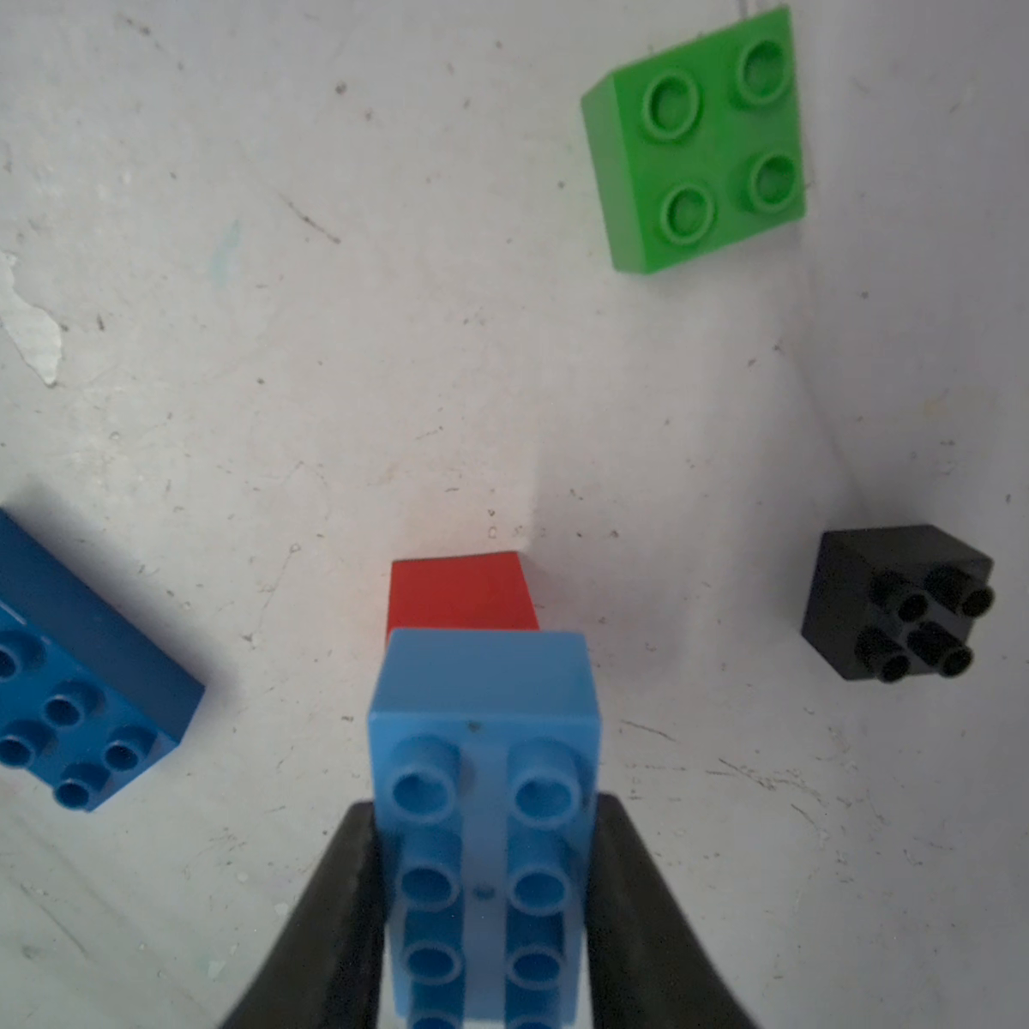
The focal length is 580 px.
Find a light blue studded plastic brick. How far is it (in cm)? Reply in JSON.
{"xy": [484, 719], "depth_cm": 7.0}
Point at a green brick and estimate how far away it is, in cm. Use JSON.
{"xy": [689, 119], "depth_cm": 9.7}
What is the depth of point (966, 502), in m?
0.156
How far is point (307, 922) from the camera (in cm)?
6.0
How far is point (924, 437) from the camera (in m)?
0.147
